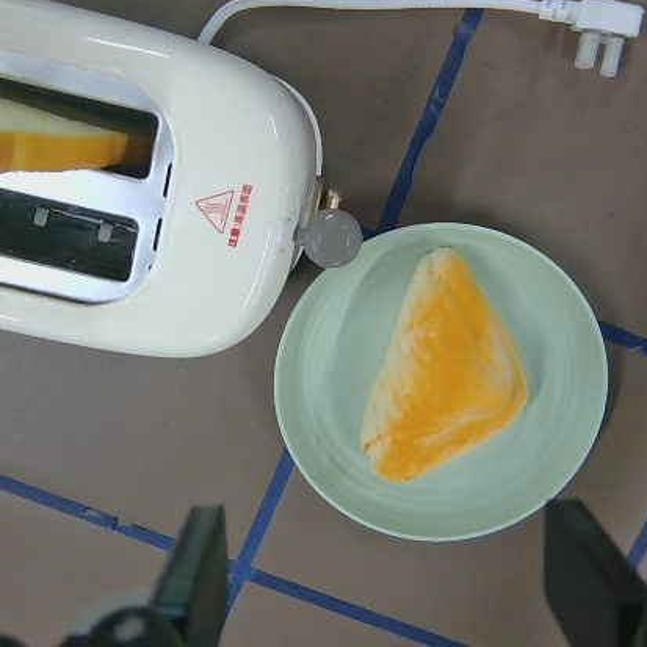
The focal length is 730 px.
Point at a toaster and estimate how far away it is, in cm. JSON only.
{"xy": [163, 256], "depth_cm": 28.9}
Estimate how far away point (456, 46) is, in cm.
42.3
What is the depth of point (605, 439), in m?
0.464
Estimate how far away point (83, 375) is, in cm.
46.1
